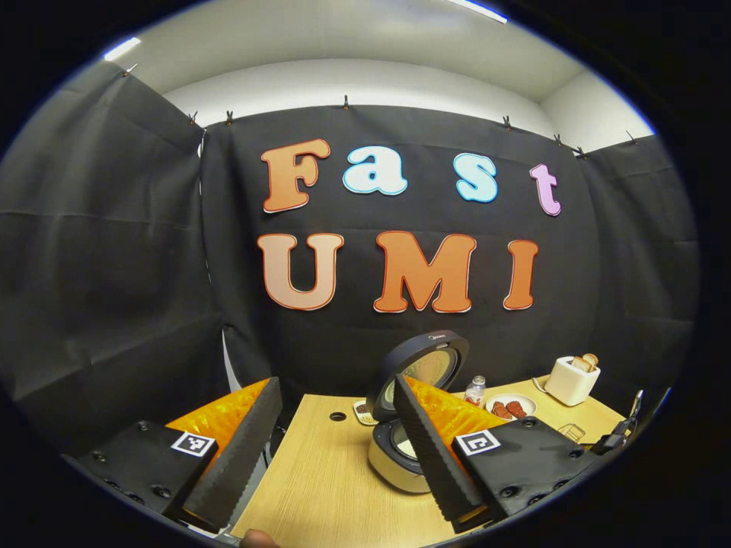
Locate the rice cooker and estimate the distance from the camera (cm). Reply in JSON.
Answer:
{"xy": [400, 457], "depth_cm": 34.9}

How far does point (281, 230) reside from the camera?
845 millimetres

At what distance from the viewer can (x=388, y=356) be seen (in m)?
0.420

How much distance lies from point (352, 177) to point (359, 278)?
418 millimetres

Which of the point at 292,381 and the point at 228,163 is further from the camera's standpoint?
the point at 292,381

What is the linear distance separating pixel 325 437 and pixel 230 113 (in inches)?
60.93

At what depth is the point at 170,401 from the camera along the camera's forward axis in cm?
46.5

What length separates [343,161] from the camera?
0.824 metres

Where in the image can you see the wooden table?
[317,487]

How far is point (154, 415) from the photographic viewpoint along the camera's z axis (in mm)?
371

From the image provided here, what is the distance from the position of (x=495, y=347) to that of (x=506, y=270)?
353 millimetres

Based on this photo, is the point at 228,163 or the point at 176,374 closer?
the point at 176,374

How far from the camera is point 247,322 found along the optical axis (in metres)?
0.923

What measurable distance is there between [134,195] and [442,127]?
115.8 cm

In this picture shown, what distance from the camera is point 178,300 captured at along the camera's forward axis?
635mm

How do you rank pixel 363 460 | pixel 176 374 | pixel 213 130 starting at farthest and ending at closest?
pixel 213 130 > pixel 176 374 > pixel 363 460

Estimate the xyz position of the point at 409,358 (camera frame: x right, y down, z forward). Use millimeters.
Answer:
(80, 165, 398)

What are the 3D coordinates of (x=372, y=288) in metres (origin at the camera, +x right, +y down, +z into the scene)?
(0.026, 0.059, 0.848)

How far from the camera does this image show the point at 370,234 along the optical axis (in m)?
0.835
